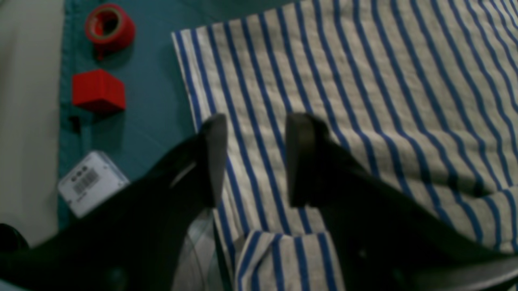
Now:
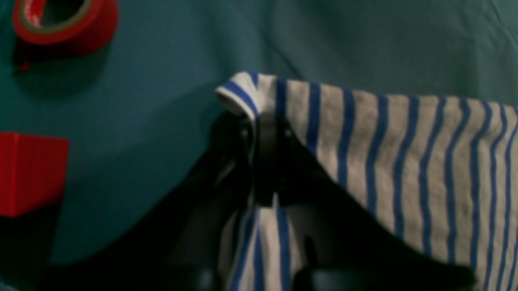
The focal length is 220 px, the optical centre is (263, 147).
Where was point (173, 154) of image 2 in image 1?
[174, 82]
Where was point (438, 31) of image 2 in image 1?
out of view
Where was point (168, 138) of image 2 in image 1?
[172, 76]
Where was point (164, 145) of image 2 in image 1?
[170, 79]
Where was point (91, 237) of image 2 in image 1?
[146, 125]
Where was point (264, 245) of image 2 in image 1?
[220, 107]
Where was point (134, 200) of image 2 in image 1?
[161, 105]
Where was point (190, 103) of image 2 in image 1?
[178, 59]
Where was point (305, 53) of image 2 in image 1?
[227, 21]
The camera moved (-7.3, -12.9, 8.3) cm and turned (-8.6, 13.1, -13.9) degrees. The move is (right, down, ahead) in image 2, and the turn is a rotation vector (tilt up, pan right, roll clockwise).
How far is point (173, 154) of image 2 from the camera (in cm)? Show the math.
In image 1: (174, 82)
Lens distortion: small
With the camera's turn undone = (174, 82) rotated by (8.6, -13.1, 13.9) degrees = (127, 2)
Parallax in y = 2 - 154 = -152 px
Pixels from centre = 2 - 147 = -145 px
Depth = (focal length * move down - pixels from centre * move ahead) / parallax = (220 * (-12.9) - (-145) * 8.3) / (-152) = (-2838 - (-1203.5)) / (-152) = -1634.5 / (-152) = 10.8 cm
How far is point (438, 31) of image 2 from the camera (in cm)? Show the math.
In image 1: out of view, so can't triangulate
Depth by eye ~ 12.8 cm
